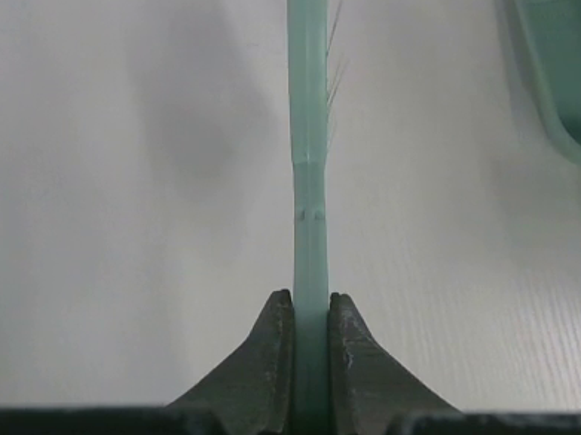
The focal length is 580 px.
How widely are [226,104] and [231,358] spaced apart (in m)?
0.261

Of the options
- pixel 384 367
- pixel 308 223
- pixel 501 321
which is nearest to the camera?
pixel 384 367

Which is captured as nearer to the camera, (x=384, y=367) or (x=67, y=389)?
(x=384, y=367)

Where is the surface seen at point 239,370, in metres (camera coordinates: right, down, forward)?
(-0.008, 0.026, 0.098)

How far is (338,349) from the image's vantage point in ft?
0.364

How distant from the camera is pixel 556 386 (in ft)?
1.047

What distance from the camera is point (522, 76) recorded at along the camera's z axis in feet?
1.099

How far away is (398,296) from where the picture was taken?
330 millimetres

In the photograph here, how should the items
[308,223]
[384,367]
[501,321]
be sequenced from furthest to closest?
1. [501,321]
2. [308,223]
3. [384,367]

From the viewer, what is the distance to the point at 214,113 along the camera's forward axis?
1.140 feet

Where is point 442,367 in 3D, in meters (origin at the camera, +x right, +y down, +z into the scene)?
(0.087, 0.086, 0.325)

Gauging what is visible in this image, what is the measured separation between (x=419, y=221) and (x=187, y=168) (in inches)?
5.47

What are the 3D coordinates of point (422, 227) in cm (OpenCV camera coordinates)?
(7.7, 0.6, 33.2)

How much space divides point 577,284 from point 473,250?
0.063 meters

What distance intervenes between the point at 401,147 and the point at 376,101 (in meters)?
0.031

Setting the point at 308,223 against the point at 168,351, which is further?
the point at 168,351

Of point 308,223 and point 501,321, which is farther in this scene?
point 501,321

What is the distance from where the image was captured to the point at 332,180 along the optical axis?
1.111 ft

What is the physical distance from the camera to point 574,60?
333 millimetres

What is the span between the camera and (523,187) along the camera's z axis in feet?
1.081

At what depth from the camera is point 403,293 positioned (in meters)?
0.330

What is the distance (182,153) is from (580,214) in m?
0.235
